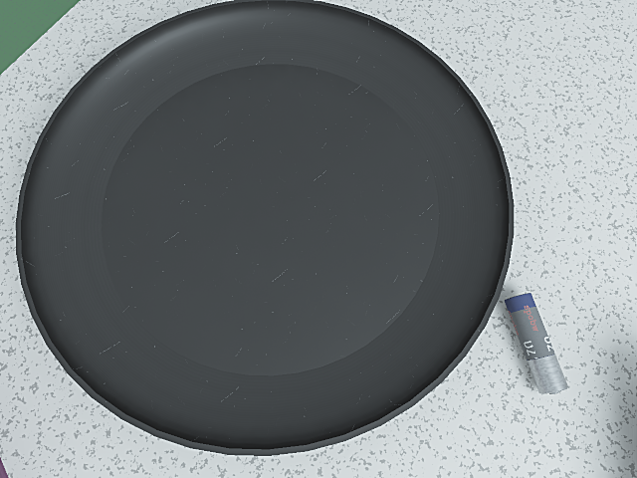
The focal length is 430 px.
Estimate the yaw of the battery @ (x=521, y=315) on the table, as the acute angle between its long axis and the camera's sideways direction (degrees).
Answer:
77 deg.
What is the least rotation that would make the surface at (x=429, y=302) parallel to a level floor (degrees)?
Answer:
19 deg.
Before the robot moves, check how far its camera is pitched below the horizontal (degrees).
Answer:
71 deg.
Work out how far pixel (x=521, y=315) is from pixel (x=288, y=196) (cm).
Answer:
14.5cm.
